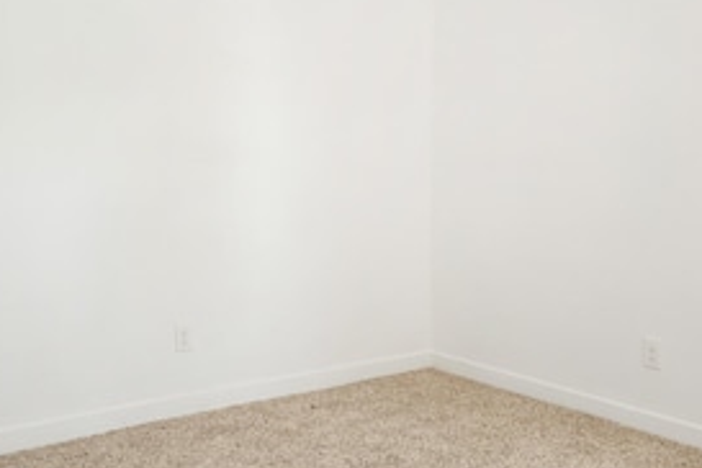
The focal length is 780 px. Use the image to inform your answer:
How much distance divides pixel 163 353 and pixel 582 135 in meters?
2.10

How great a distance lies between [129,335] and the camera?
338 centimetres

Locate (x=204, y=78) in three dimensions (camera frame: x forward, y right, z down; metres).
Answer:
(3.49, -0.66, -0.71)

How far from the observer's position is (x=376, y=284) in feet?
13.7

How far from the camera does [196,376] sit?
3.59 metres

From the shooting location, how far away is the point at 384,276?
420 cm

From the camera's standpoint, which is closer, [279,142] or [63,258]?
[63,258]

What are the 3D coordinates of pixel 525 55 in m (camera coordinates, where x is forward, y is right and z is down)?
(3.76, 0.85, -0.87)

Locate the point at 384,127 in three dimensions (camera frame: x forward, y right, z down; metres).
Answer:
(4.13, 0.18, -0.57)

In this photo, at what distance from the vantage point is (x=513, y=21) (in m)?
3.81

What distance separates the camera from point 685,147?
3.18 m

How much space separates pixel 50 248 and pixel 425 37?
227 centimetres

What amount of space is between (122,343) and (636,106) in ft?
7.88

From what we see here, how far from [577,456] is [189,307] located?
1.72 meters

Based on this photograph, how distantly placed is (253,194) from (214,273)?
0.41 meters

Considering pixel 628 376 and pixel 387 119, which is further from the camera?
pixel 387 119

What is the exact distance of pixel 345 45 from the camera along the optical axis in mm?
3945

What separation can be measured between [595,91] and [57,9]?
2319 millimetres

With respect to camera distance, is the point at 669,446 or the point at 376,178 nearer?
the point at 669,446

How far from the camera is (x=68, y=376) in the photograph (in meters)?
3.23

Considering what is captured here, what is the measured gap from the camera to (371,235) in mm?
4132
